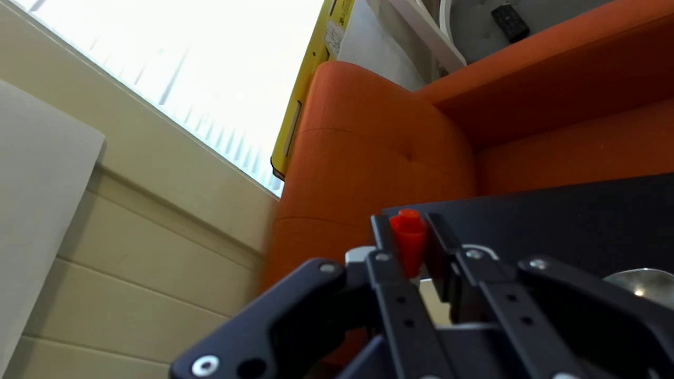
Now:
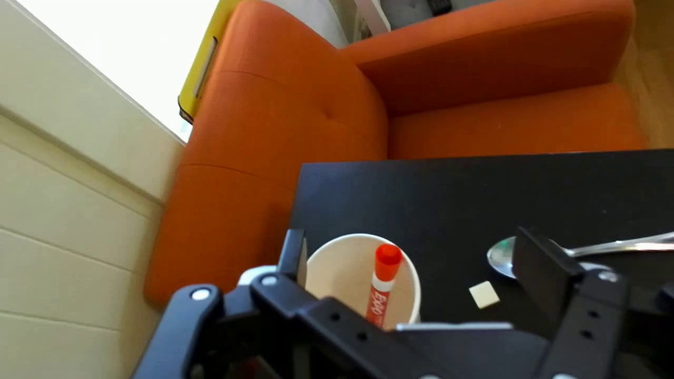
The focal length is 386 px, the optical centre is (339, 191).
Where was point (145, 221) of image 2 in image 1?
[248, 273]
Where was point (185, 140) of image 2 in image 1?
[279, 196]
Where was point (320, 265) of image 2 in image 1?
hidden
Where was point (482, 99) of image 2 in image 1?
[577, 120]
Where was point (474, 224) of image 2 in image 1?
[574, 259]
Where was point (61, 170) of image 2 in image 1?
[180, 232]
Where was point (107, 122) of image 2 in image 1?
[213, 187]
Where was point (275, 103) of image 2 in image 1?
[356, 153]
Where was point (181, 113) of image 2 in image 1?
[274, 172]
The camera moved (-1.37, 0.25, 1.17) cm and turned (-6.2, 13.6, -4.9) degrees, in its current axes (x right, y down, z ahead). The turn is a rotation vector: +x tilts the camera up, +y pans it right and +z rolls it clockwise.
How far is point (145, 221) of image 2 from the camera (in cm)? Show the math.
Match in image 1: (248, 273)
Lens distortion: small
Without the rotation = (248, 273) rotated by (6.2, -13.6, 4.9) degrees = (140, 223)
Parallax in x = 140 - 145 = -5 px, too small to triangulate
Depth by eye ≈ 57.1 cm
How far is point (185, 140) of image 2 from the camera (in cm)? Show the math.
Match in image 1: (279, 196)
Lens distortion: small
Without the rotation = (279, 196) rotated by (6.2, -13.6, 4.9) degrees = (181, 143)
Parallax in x = 181 - 185 = -4 px, too small to triangulate
Depth by eye ≈ 64.7 cm
